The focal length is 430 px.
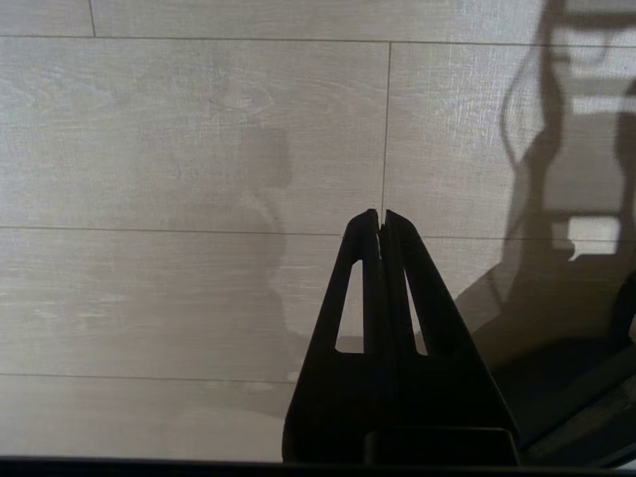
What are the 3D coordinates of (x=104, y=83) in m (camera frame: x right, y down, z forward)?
(-0.214, -0.156, 0.443)

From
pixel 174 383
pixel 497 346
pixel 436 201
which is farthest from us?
pixel 174 383

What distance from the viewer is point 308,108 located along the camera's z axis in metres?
0.435

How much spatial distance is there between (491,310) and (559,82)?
25.3 centimetres

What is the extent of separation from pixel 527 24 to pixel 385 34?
134mm

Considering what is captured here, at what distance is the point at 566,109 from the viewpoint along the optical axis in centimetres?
41.5

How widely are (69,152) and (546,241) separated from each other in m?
0.524

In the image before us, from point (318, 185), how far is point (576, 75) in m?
0.276

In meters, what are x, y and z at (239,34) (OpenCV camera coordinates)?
(-0.075, -0.196, 0.418)

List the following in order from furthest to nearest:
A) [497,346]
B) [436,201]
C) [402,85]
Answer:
[497,346], [436,201], [402,85]

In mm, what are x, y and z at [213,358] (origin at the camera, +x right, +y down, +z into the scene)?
(-128, 148, 538)

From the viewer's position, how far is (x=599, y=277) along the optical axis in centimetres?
46.8

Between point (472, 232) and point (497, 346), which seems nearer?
point (472, 232)

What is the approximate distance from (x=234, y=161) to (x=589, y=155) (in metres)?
0.369

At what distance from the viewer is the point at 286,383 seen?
1.776ft

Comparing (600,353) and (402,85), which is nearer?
(402,85)

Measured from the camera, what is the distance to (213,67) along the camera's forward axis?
430mm

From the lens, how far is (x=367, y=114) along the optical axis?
0.432 m

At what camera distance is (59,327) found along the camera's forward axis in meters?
0.540

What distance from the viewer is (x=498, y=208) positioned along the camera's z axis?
45.2cm

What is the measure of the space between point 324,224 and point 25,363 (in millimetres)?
426

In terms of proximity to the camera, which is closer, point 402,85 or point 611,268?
point 402,85

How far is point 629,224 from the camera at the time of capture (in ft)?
1.465
